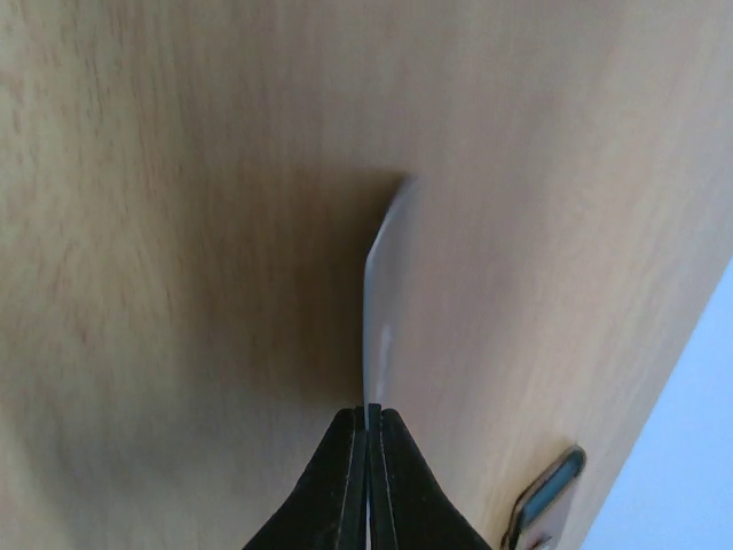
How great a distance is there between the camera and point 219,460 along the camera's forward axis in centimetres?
11.3

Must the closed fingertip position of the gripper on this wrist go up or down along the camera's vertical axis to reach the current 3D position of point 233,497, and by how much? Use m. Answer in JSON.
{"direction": "down", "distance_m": 0.028}

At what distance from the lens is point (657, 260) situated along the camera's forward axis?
269 millimetres

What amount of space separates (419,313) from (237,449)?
0.064 meters

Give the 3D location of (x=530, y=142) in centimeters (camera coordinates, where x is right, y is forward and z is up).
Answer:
(5.1, 13.7, 3.9)

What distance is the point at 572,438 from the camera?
0.323 metres

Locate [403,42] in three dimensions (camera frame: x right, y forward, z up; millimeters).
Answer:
(8, 93, 48)

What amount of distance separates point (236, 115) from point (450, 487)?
0.202 metres

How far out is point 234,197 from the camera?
0.085 metres

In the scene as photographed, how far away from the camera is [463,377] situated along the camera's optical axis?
176mm

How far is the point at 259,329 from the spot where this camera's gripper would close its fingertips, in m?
0.033

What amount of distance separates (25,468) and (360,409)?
6.3 centimetres

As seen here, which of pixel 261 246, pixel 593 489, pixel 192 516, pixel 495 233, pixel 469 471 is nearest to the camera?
pixel 261 246

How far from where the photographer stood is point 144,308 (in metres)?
0.083

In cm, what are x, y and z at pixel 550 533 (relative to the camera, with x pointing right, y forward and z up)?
(14.4, 34.3, -20.1)

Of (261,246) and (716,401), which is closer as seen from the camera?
(261,246)

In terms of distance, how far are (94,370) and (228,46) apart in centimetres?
6.2

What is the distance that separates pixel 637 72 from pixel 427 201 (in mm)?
104

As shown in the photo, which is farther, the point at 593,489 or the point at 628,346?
the point at 593,489

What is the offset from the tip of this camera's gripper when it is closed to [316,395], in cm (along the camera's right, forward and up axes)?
(-1.4, 3.0, -0.1)

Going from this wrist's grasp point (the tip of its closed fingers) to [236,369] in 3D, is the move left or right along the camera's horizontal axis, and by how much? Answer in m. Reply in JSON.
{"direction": "left", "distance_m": 0.030}

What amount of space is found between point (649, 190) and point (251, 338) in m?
0.203

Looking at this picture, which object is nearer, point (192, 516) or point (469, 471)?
point (192, 516)

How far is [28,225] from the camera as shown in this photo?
0.218 ft

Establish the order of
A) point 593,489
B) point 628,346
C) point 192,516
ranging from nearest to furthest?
point 192,516 → point 628,346 → point 593,489

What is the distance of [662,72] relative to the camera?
17.0 centimetres

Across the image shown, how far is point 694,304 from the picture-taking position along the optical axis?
389mm
